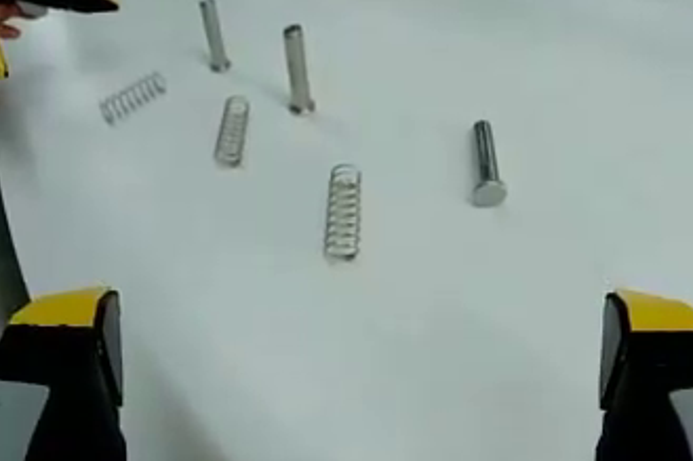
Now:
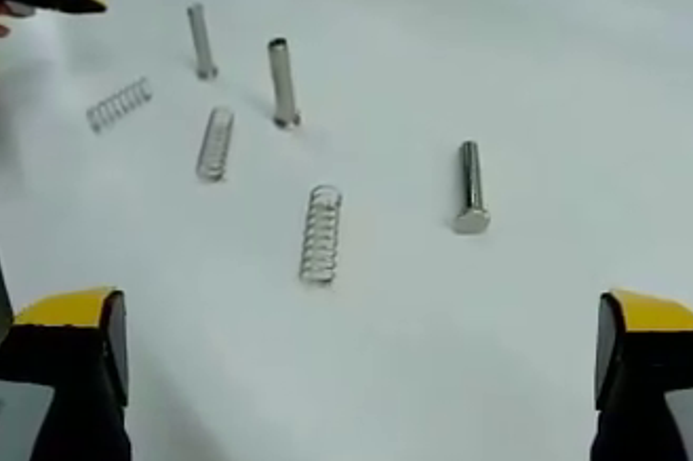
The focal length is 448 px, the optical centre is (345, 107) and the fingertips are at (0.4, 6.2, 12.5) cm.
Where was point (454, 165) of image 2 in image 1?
[469, 142]
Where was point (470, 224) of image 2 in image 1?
[488, 196]
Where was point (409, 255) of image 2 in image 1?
[428, 230]
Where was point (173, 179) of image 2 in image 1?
[190, 167]
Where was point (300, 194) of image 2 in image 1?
[320, 173]
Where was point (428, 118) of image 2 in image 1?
[436, 103]
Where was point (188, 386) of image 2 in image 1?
[191, 381]
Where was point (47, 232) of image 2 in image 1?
[63, 223]
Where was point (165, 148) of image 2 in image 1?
[179, 138]
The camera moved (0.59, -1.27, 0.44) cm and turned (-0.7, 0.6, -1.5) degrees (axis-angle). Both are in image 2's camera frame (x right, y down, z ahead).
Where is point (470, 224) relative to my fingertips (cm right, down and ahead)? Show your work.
Match in image 1: (488, 196)
Lens distortion: small
With the camera's turn undone = (488, 196) rotated by (0.7, -0.6, 1.5) degrees = (480, 194)
Parallax in y = 194 − 224 = -30 px
Pixels from centre = 194 − 107 = 87 px
Depth = (focal length × move down − pixels from centre × move ahead) / parallax = (448 × (-1.27) − 87 × 0.44) / (-30) = (-568.96 − 38.28) / (-30) = -607.24 / (-30) = 20.2 cm
Right of the camera ≈ 5.9 cm
Down from the camera ≈ 5.6 cm
From the fingertips = (right, down, depth) − fingertips = (5.9, 5.6, 20.2) − (0.4, 6.2, 12.5) = (5.5, -0.6, 7.7) cm
If I closed now, would that point be between the fingertips? no
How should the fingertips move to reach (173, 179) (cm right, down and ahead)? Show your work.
Match in image 1: (190, 167)
Lens distortion: too large to triangulate
Estimated depth ≈ 24.8 cm
Right of the camera ≈ -10.2 cm
Down from the camera ≈ 4.3 cm
From the fingertips = (right, down, depth) − fingertips = (-10.2, 4.3, 24.8) − (0.4, 6.2, 12.5) = (-10.6, -1.9, 12.3) cm
If I closed now, would that point be between the fingertips? no
